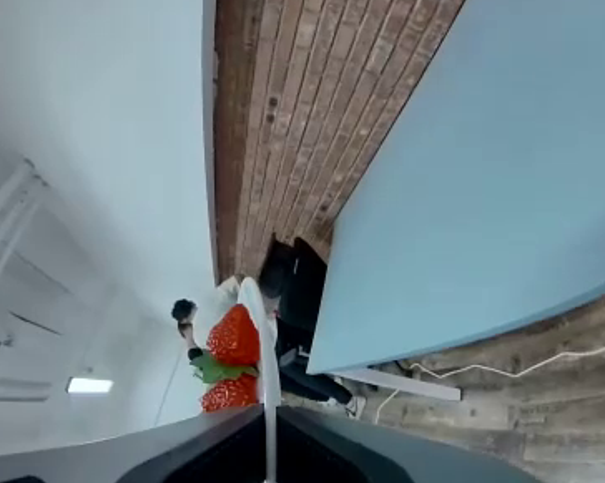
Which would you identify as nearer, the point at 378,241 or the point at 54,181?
the point at 378,241

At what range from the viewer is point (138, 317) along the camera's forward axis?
11.632ft

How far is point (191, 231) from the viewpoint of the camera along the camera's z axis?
4.936 ft

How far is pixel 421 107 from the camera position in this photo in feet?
2.264

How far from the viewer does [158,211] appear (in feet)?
4.600

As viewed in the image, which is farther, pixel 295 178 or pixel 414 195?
pixel 295 178

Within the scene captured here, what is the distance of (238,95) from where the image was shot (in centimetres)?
89.8

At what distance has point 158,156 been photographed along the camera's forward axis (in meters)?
1.036

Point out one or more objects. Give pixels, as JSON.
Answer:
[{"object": "strawberries", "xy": [231, 339]}]

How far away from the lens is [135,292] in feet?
10.395

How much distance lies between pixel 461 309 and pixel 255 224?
135.0cm

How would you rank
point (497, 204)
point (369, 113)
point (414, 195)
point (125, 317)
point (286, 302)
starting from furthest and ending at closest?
point (125, 317)
point (286, 302)
point (369, 113)
point (414, 195)
point (497, 204)

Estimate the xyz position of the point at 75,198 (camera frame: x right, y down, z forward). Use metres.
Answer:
(-1.651, -0.381, 1.431)

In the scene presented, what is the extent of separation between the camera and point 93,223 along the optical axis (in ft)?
5.510

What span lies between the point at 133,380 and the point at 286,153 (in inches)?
167.52

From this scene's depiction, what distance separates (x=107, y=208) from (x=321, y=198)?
147.3 cm

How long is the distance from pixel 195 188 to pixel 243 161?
273 millimetres

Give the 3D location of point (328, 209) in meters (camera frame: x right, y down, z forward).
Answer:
(0.134, -0.164, 1.312)
